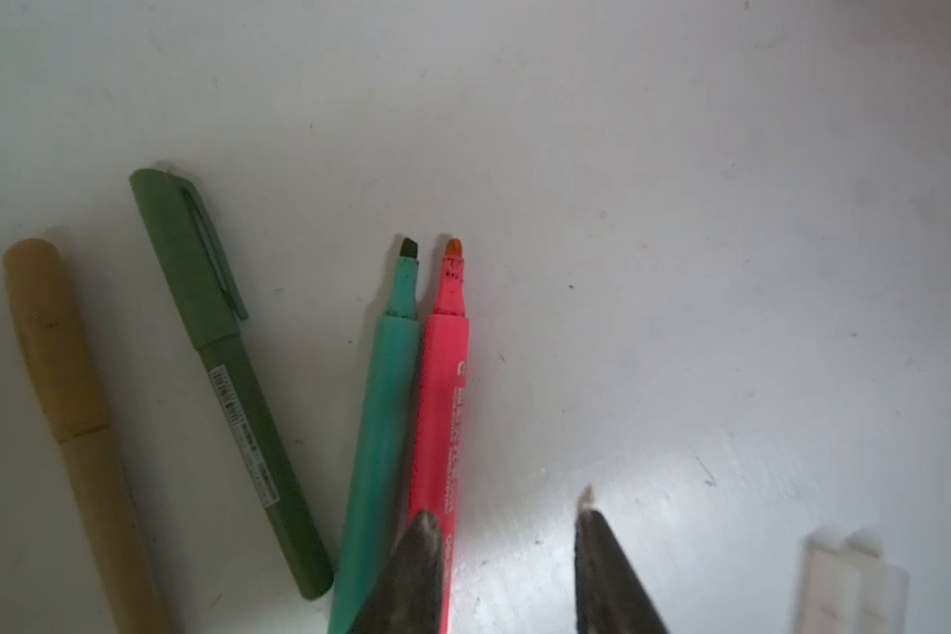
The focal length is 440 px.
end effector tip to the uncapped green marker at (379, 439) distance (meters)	0.06
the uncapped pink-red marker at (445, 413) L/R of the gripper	left
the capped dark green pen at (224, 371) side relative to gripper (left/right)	left
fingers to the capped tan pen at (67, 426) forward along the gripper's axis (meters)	0.03
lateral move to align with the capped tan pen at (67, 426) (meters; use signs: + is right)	-0.13
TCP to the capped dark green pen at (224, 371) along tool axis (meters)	0.05
